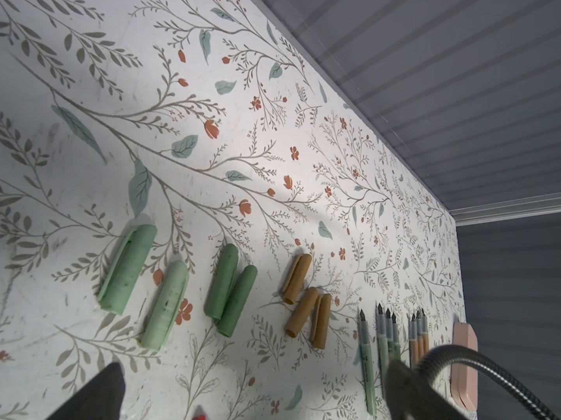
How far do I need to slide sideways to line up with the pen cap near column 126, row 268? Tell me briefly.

Approximately 8.0 cm to the left.

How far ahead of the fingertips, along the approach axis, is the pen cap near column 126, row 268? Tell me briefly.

7.5 cm in the pointing direction.

